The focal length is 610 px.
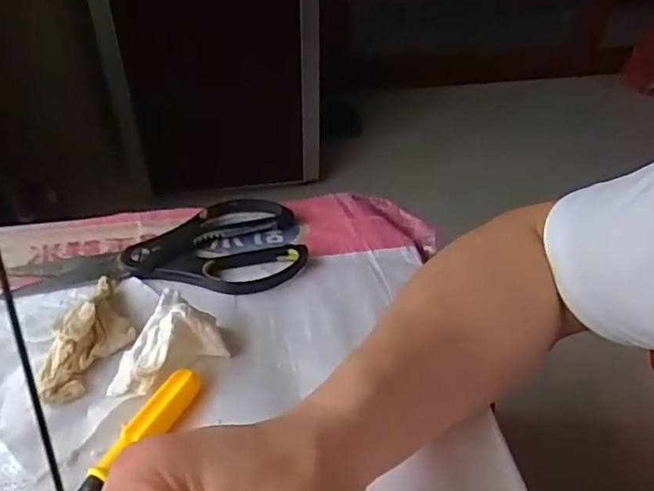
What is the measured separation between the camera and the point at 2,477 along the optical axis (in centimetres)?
31.5

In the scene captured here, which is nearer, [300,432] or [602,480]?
[300,432]

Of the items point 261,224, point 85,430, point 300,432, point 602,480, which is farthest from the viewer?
point 602,480

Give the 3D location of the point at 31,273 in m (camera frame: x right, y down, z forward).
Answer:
(-0.217, 0.021, 0.437)

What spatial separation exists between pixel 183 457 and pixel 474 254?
0.725ft

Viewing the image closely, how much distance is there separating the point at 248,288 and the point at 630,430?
22.69 inches

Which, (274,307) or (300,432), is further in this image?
(274,307)

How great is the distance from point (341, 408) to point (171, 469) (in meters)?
0.072

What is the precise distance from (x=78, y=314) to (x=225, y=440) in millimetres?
212

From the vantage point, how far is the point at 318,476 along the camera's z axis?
0.199m

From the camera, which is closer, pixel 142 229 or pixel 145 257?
pixel 145 257

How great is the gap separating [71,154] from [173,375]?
164.5 centimetres

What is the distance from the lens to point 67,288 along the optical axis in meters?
0.424

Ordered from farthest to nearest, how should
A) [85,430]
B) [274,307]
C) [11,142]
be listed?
[11,142]
[274,307]
[85,430]

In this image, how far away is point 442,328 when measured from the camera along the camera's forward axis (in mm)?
296

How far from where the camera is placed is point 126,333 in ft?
1.263

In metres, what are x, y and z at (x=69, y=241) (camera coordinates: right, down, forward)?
(-0.203, -0.002, 0.473)

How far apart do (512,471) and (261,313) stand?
0.616 feet

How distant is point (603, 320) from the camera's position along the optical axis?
32.5 cm

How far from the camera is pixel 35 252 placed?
0.464m

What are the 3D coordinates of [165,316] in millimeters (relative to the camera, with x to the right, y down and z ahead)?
(-99, 44, 363)

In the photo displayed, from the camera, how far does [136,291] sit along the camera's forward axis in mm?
428

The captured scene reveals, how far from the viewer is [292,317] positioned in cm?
41.0
